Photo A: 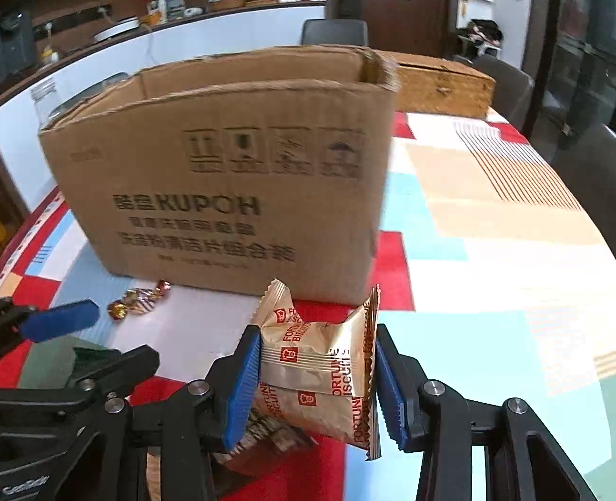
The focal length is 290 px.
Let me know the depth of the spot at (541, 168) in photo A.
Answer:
350 millimeters or so.
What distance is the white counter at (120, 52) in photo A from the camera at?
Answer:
The camera is 929 millimeters from the white counter at (120, 52) in photo A.
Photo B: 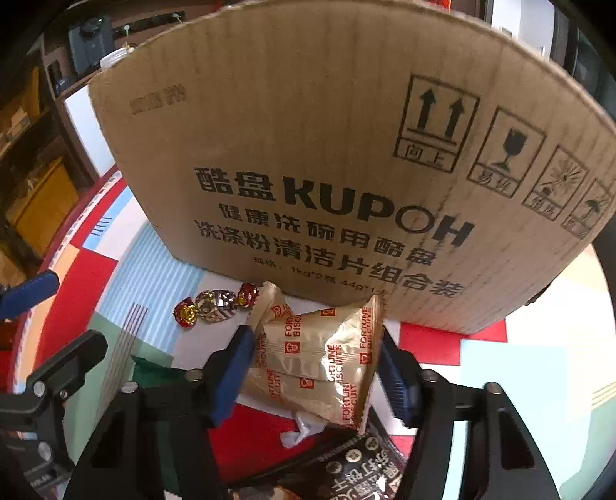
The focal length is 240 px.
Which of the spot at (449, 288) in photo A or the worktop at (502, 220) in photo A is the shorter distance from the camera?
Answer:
Going with the spot at (449, 288) in photo A.
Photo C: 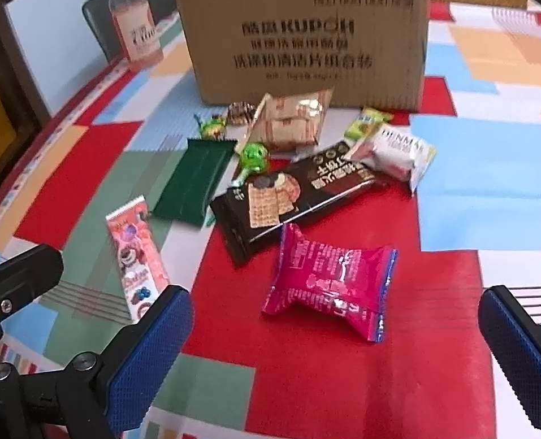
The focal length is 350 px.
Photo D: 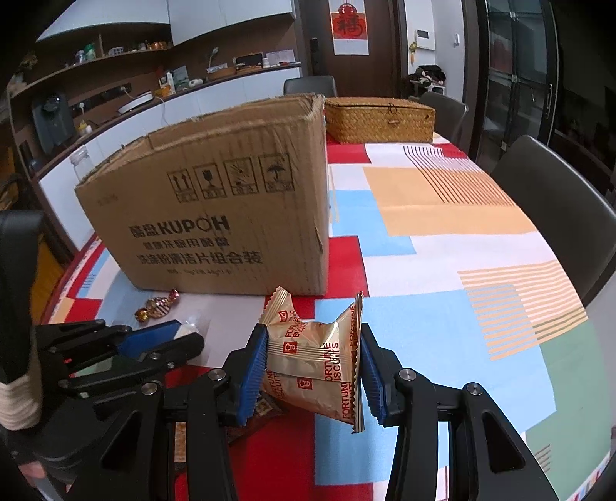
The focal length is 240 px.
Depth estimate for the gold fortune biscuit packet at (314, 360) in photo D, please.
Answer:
Maybe 96 millimeters.
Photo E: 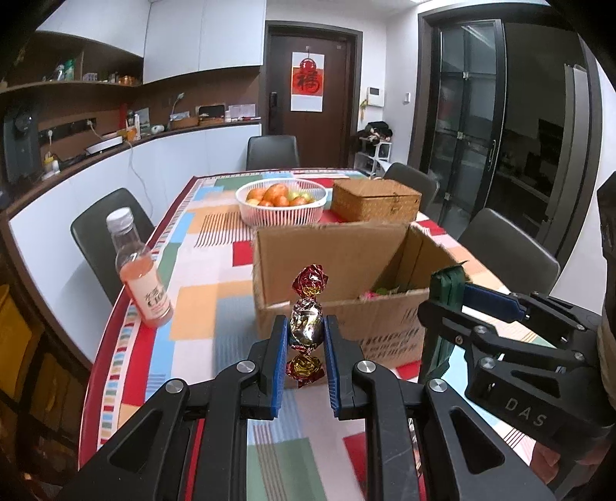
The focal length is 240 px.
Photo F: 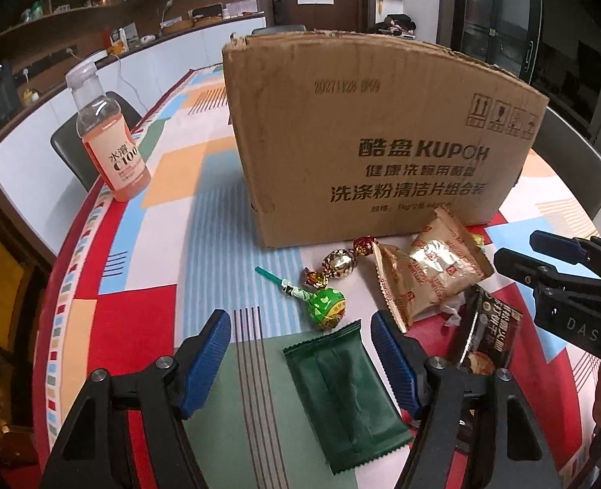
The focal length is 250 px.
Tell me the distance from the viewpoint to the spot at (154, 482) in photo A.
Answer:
111 millimeters from the camera.
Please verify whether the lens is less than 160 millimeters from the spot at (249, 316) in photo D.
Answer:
No.
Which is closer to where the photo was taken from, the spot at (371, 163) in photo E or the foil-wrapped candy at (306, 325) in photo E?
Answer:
Pretty sure it's the foil-wrapped candy at (306, 325) in photo E.
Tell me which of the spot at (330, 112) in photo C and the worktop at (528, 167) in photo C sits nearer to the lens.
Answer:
the worktop at (528, 167) in photo C
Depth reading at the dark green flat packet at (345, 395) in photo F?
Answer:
About 126 millimeters from the camera.
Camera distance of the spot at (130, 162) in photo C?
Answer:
Estimated at 342 millimeters.
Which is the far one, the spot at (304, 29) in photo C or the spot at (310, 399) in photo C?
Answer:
The spot at (304, 29) in photo C is the farther one.
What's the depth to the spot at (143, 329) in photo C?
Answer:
Roughly 89 millimeters.
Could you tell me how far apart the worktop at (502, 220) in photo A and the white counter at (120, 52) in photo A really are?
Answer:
Estimated: 1557 millimeters.
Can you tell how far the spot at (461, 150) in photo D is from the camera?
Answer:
Close to 1517 millimeters.
